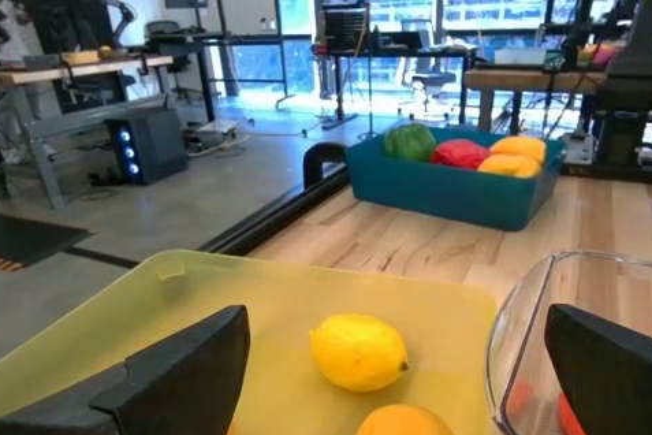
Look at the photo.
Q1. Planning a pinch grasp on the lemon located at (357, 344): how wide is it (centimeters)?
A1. 5.7

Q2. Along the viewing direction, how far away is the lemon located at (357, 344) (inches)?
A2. 10.8

